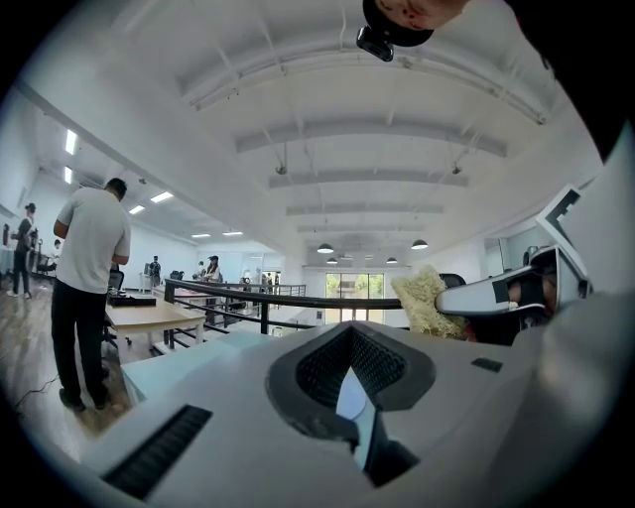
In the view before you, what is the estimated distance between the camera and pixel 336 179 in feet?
12.44

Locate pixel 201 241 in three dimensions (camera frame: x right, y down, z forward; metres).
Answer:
(-5.074, -0.180, 5.704)

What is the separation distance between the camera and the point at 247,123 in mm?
2110

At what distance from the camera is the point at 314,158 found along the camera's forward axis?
10.679 ft

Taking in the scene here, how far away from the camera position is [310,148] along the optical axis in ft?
9.66

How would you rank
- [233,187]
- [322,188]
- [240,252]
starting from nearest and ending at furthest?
[233,187]
[322,188]
[240,252]

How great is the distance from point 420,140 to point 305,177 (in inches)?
116.77

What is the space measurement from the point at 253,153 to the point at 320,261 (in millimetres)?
5965

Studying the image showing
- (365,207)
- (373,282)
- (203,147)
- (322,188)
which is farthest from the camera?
(373,282)

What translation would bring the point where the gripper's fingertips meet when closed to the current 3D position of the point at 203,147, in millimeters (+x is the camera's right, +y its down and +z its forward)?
(-1884, -1717, 1762)

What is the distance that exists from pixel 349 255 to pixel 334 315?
12.211ft

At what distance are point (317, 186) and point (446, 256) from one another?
5.35 metres

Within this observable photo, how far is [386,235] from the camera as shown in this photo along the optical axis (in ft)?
21.70

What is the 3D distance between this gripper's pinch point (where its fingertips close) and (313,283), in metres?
7.51

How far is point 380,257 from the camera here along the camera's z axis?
713.5cm

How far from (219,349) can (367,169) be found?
4.29 meters

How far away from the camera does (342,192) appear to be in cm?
453.6

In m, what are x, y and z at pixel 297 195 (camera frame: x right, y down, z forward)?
(-0.592, -1.651, 4.739)

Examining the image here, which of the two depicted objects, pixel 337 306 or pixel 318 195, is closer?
pixel 337 306

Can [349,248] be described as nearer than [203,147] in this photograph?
No

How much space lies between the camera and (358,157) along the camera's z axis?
3.13 meters

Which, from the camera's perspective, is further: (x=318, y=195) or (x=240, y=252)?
(x=240, y=252)

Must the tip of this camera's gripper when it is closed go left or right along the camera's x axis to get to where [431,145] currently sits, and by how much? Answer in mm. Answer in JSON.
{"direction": "right", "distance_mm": 2510}

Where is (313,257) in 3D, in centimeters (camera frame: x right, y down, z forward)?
(-10.9, 63.2, 788.4)

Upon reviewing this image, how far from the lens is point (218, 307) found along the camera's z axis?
265.6 cm

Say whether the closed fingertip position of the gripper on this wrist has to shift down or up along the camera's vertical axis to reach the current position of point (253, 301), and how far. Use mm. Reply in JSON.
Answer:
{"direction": "down", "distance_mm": 459}

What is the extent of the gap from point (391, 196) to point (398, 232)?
2363 millimetres
